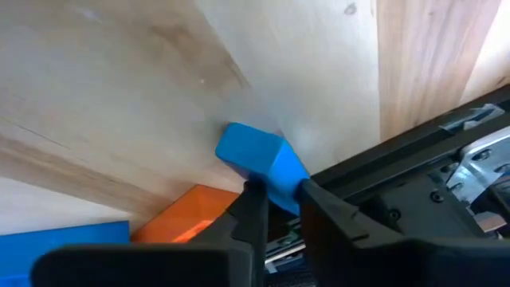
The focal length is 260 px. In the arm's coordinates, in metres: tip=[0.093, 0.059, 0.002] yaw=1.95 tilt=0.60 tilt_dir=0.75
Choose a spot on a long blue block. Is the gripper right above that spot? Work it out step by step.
Long blue block: at (257, 152)
Going straight down, the gripper lands at: (274, 158)
Gap right in the image ≈ -0.011 m
Gap up in the image ≈ 0.027 m
Image right, in the arm's axes = (cos(yaw), sin(yaw)) = (cos(1.95), sin(1.95)) = (-0.370, 0.929)
Image up, in the arm's axes = (-sin(yaw), cos(yaw)) = (-0.929, -0.370)
Move = gap right × image right + gap up × image up = -0.011 × (-0.370, 0.929) + 0.027 × (-0.929, -0.370) = (-0.021, -0.020) m
New position = tip + move = (0.093, 0.059) + (-0.021, -0.020) = (0.072, 0.039) m
Distance to move = √((-0.021)² + (-0.020)²) = 0.029 m
Lined up (within 0.02 m)? 0.029 ≥ 0.02, so no
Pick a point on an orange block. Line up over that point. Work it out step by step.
Orange block: at (201, 206)
Going straight down, the gripper lands at: (274, 158)
Gap right in the image ≈ -0.036 m
Gap up in the image ≈ -0.010 m
Image right, in the arm's axes = (cos(yaw), sin(yaw)) = (cos(1.95), sin(1.95)) = (-0.370, 0.929)
Image up, in the arm's axes = (-sin(yaw), cos(yaw)) = (-0.929, -0.370)
Move = gap right × image right + gap up × image up = -0.036 × (-0.370, 0.929) + (-0.010) × (-0.929, -0.370) = (0.023, -0.030) m
New position = tip + move = (0.093, 0.059) + (0.023, -0.030) = (0.116, 0.029) m
Distance to move = √(0.023² + (-0.030)²) = 0.038 m
Lined up to begin with (within 0.02 m)? 0.038 ≥ 0.02, so no
